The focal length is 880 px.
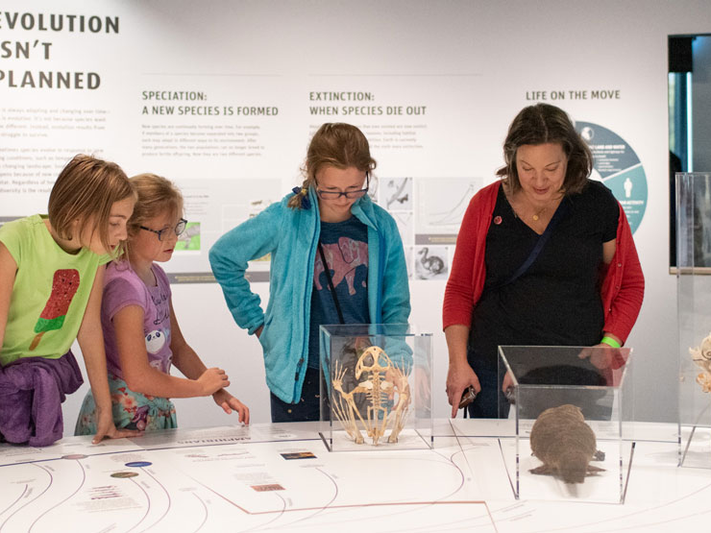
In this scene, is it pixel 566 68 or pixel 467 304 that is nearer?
pixel 467 304

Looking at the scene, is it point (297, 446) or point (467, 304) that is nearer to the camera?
point (297, 446)

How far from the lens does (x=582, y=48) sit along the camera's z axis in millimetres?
4987

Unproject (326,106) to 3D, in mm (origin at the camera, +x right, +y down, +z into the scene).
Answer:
(-167, -921, 5062)

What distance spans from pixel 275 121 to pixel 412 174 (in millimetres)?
844

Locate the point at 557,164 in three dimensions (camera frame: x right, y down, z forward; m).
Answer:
(0.60, -0.30, 2.60)

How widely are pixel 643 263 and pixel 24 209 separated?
353cm

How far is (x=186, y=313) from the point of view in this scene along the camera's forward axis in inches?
201

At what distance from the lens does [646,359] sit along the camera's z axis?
198 inches

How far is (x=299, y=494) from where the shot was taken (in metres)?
1.82

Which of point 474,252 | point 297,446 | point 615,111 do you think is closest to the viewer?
point 297,446

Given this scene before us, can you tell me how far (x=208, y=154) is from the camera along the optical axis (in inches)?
199

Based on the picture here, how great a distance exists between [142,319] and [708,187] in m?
1.55

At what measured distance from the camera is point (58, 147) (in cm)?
502

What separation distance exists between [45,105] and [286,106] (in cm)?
135

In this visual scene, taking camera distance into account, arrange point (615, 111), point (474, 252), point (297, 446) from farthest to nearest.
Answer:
point (615, 111)
point (474, 252)
point (297, 446)

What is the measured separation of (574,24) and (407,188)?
133 cm

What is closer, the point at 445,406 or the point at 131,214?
the point at 131,214

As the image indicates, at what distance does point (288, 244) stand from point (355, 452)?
0.87m

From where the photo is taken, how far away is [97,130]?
5014 mm

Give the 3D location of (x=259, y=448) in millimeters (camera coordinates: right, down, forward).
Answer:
(-244, 465, 2264)

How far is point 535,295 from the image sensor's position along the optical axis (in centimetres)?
270

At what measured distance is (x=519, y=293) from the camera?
8.93 ft
